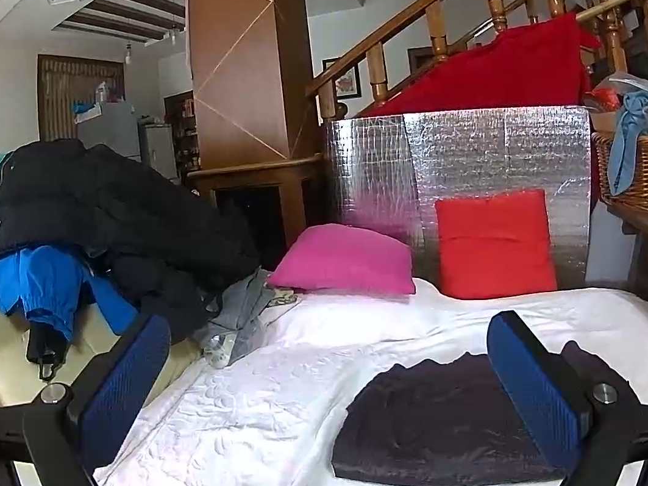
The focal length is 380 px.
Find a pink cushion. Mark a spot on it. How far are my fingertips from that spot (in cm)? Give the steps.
Where the fingertips would meet: at (325, 302), depth ~ 13.1 cm
Pink cushion: at (332, 255), depth ~ 99.5 cm
Ahead = object depth - fingertip depth = 99.5 - 13.1 = 86.4 cm
Right of the fingertips ~ 1.7 cm
Down from the fingertips ~ 9.9 cm
Distance = sqrt(ahead**2 + right**2 + down**2) = sqrt(86.4**2 + 1.7**2 + 9.9**2) = 87.0 cm
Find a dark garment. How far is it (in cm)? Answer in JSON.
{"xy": [427, 425], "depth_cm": 47.6}
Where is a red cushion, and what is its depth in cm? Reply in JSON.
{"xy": [495, 241], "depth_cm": 112.9}
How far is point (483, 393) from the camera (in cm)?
52.4
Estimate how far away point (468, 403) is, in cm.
50.5
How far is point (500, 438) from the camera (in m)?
0.414
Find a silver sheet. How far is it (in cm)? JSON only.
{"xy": [393, 167], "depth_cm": 132.3}
